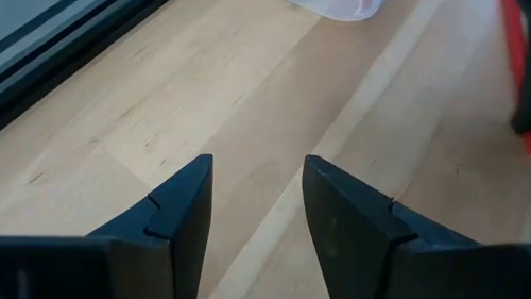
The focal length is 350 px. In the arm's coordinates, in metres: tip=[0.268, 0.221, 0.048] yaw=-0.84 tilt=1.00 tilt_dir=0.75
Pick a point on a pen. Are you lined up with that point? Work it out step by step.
Pen: at (515, 54)
Where the gripper would land, going straight down: (256, 234)
Gap right in the image ≈ 0.168 m
Gap up in the image ≈ 0.107 m
Image right, in the arm's axes = (cos(yaw), sin(yaw)) = (cos(-0.84), sin(-0.84)) = (0.667, -0.745)
Image up, in the arm's axes = (-sin(yaw), cos(yaw)) = (0.745, 0.667)
Move = gap right × image right + gap up × image up = 0.168 × (0.667, -0.745) + 0.107 × (0.745, 0.667) = (0.192, -0.054) m
Target = tip + move = (0.268, 0.221) + (0.192, -0.054) = (0.460, 0.167) m
Distance to move = √(0.192² + (-0.054)²) = 0.199 m
Lined up (within 0.02 m)? 0.199 ≥ 0.02, so no
